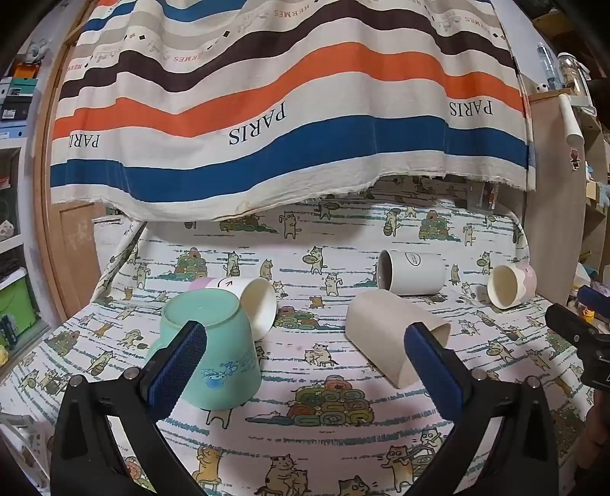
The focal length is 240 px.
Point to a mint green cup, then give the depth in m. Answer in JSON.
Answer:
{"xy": [217, 343], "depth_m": 0.157}

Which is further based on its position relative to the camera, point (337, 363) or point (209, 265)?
point (209, 265)

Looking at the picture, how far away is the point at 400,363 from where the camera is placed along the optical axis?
0.184 m

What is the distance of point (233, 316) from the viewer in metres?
0.173

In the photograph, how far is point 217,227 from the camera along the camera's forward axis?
0.423 meters

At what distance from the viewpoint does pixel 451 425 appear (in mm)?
134

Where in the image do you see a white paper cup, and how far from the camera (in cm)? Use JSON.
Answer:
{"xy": [251, 301], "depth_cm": 30.2}

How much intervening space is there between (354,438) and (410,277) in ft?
0.893

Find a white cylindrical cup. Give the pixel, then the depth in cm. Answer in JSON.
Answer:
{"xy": [413, 273], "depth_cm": 35.2}

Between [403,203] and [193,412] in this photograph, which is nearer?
[193,412]

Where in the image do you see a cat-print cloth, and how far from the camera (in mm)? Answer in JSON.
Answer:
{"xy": [305, 431], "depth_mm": 152}

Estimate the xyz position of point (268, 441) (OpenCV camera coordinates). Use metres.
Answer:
(-0.028, 0.148, 0.141)

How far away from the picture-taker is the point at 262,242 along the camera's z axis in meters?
0.432

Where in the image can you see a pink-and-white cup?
(512, 285)

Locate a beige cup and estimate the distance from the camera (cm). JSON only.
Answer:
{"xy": [388, 339], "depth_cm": 20.3}

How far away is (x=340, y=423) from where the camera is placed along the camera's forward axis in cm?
15.9

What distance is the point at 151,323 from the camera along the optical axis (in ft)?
0.948

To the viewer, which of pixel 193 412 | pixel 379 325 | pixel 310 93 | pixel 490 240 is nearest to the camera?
pixel 193 412

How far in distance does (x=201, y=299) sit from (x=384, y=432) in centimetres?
19.6

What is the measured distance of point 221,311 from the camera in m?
0.175

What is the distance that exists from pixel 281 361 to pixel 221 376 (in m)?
0.091

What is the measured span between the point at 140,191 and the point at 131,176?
0.036 metres

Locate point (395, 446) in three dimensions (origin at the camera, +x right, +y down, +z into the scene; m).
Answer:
(0.072, 0.152, 0.128)
